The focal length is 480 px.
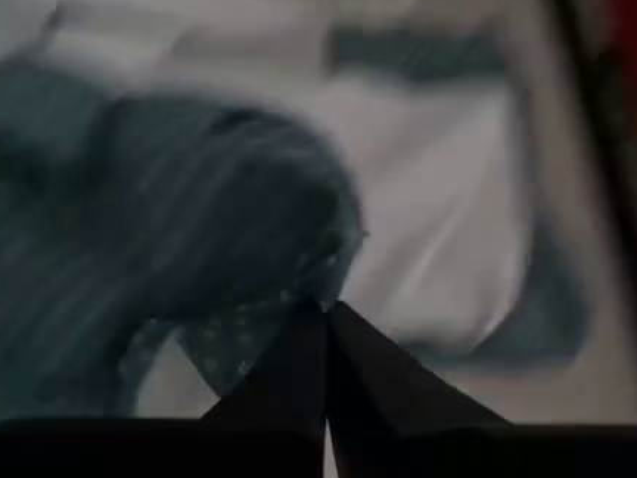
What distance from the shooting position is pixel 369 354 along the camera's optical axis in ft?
0.256

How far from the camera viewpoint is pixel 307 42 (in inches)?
10.55

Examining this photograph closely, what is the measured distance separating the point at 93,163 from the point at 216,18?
0.365 feet

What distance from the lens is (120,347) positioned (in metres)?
0.171

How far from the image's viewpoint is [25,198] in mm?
175

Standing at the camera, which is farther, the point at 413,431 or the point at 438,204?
the point at 438,204

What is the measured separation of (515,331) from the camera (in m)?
0.285

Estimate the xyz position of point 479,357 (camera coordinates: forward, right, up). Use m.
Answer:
(0.269, 0.087, -0.065)

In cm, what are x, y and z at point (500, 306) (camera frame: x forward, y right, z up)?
(27.9, 10.1, -3.8)

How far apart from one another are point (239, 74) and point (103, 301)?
0.132m

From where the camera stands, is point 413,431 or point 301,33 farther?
point 301,33

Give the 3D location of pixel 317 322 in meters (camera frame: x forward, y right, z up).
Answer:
(0.091, 0.000, -0.016)

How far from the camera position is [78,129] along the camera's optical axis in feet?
0.602

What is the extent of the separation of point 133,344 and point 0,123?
101mm

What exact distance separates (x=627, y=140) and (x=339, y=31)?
0.239 metres

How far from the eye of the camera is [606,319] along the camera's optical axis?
0.335m

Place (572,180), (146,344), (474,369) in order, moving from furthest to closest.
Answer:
(572,180) → (474,369) → (146,344)

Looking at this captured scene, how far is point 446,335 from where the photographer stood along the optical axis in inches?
10.06

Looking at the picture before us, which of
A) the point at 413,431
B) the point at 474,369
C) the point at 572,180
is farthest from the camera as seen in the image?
the point at 572,180

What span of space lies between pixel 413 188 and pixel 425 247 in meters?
0.033

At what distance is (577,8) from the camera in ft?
1.369

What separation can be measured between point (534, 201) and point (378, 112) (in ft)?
0.434

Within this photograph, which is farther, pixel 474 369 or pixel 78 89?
pixel 474 369
